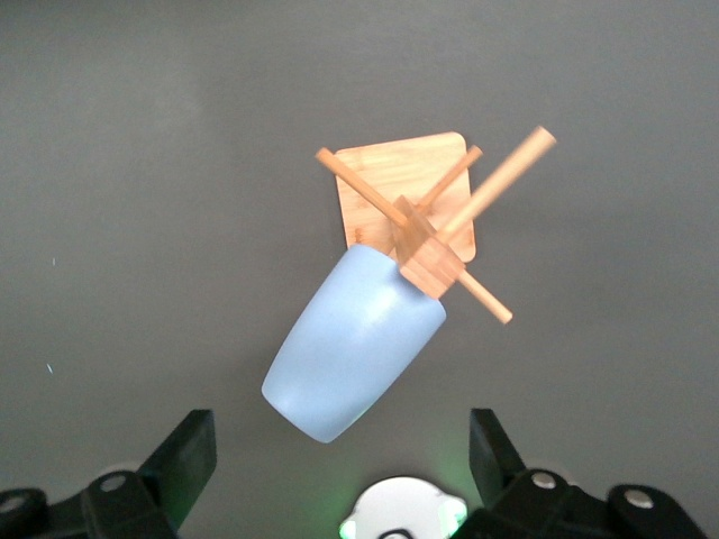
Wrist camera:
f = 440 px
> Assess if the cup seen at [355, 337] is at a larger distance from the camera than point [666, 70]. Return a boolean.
False
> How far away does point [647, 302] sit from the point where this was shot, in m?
Approximately 0.566 m.
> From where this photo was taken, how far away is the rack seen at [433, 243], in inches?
Approximately 8.5 in.
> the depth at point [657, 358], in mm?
Approximately 583 mm.
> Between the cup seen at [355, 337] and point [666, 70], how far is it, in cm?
Approximately 51.9 cm.
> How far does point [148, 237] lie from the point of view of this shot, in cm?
Approximately 57.0 cm.
